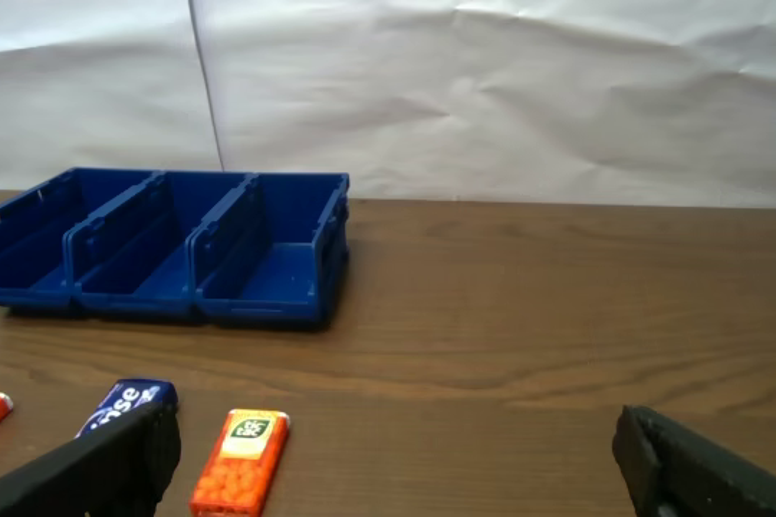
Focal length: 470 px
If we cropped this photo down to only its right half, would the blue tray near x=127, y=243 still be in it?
no
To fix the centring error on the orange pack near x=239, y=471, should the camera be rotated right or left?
left
